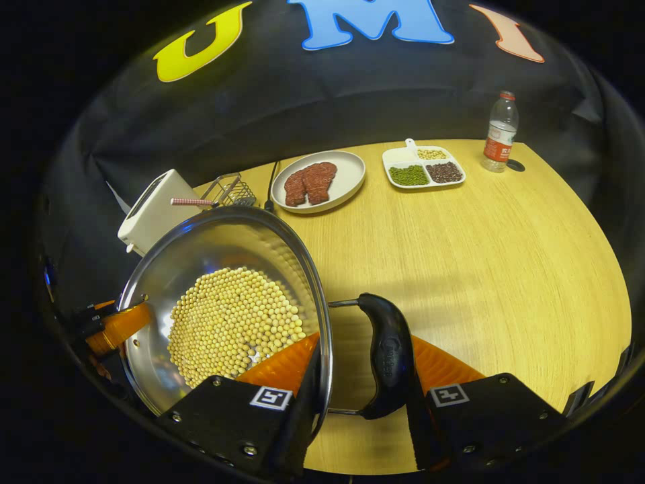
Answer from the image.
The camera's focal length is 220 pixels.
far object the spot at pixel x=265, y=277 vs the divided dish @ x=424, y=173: the divided dish @ x=424, y=173
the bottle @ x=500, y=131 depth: 268 mm
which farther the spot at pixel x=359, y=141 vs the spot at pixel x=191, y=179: the spot at pixel x=191, y=179
